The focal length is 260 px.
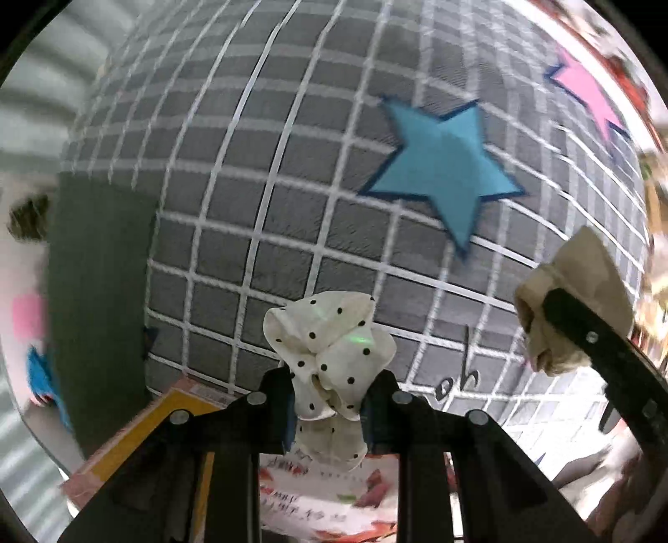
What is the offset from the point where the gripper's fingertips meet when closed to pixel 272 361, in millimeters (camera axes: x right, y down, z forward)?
(-36, 16, 30)

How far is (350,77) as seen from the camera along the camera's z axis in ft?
0.444

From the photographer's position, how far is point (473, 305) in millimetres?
151

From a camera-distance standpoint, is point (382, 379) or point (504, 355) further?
point (504, 355)

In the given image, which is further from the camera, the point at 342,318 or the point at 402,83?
the point at 402,83

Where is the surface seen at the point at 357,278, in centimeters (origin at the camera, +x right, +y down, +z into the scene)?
(1.7, -0.4, 15.2)

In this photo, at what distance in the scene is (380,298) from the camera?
0.153 metres

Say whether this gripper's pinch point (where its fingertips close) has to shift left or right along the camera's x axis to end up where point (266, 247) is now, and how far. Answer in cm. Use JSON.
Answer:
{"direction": "left", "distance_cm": 3.7}

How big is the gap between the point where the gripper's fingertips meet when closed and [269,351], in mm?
48

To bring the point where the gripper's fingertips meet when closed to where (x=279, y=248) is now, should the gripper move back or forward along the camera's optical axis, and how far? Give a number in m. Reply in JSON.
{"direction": "forward", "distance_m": 0.021}

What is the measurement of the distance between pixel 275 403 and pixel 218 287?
102mm

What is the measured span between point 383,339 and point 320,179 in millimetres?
102

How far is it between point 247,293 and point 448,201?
0.458ft

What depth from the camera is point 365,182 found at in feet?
0.477

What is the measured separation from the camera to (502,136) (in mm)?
135

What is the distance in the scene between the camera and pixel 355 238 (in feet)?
0.491

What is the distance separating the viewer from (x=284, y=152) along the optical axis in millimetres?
144

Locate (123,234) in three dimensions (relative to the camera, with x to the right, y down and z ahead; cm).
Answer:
(-15.7, -3.8, 14.8)

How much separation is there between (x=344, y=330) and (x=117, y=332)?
19.6 cm

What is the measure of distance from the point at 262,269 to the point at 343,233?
0.176ft

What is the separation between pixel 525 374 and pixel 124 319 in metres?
0.331

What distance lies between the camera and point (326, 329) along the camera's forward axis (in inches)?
3.55

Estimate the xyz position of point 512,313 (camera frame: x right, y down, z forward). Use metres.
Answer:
(0.134, 0.021, 0.150)

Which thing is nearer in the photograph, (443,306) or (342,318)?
(342,318)

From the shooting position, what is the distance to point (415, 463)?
0.050 meters
